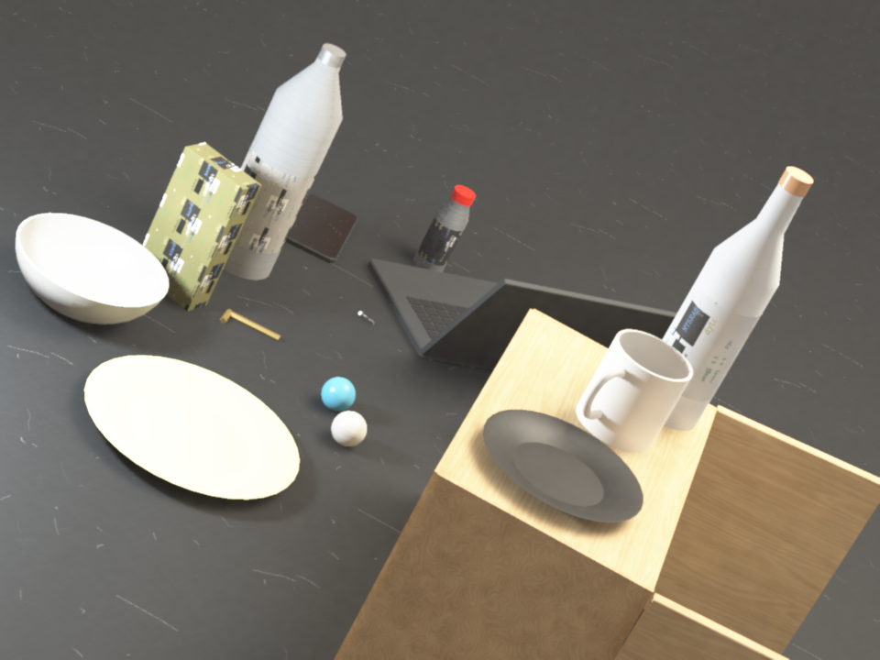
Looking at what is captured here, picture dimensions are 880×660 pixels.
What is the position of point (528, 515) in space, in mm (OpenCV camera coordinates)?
(83, 173, 2176)

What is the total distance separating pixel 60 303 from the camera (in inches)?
102.67

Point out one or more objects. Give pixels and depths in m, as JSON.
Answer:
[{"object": "phone", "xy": [321, 228], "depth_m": 3.109}, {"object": "mug", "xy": [633, 390], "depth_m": 2.335}]

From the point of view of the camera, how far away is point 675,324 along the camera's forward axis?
7.982 ft

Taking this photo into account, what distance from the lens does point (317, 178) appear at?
10.684ft

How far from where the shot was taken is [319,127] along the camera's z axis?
2.822 m

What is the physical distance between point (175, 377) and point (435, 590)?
0.542 metres

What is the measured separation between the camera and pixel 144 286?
107.34 inches

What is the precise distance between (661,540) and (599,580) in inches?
4.22

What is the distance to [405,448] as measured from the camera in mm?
2738

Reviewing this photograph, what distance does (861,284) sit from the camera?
3818mm

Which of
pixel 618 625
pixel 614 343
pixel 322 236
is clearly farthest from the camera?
pixel 322 236

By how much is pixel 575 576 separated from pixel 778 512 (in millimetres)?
489

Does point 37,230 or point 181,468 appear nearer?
point 181,468

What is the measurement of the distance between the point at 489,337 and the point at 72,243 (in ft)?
1.759

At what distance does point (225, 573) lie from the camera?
7.784 ft

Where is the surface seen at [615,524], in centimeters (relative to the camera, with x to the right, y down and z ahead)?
(16.8, 18.6, 223.3)

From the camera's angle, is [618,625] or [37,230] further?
[37,230]
